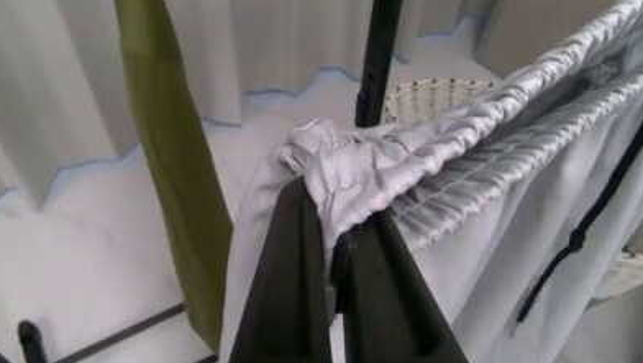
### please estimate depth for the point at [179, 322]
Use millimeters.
1132

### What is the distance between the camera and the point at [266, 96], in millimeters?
1624

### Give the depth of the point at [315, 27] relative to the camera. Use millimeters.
1531

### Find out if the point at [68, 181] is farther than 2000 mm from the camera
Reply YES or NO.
NO

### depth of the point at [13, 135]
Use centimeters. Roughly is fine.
120

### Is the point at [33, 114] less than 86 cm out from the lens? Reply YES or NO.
NO

